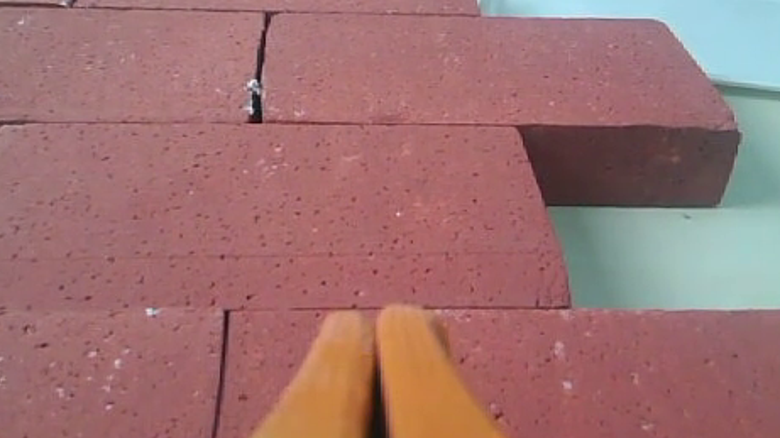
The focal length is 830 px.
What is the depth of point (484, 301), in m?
0.300
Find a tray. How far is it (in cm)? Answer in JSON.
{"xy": [767, 32], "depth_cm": 60.0}
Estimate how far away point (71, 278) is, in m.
0.301
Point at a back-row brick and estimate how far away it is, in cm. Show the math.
Location: (625, 125)
Edge pixels: (263, 105), (734, 115)
Size in the image = sqrt((734 - 263)^2 + (115 - 105)^2) = 471 px
Physical size: about 22.9 cm
Distance = focal length * physical size / size in the image = 830 * 22.9 / 471 = 40.4 cm
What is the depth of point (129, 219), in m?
0.329
